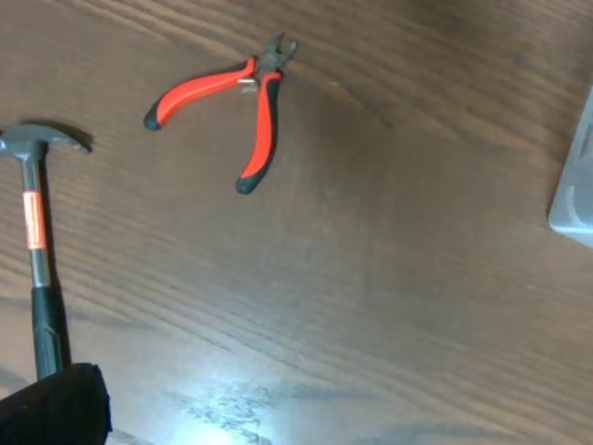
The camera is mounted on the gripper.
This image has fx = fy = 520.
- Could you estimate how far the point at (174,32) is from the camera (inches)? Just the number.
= 14.2
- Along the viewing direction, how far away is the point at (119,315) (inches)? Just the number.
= 13.7
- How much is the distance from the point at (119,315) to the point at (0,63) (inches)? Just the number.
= 7.2
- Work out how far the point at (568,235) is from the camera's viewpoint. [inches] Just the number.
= 13.1
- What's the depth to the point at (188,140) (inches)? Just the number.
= 14.0
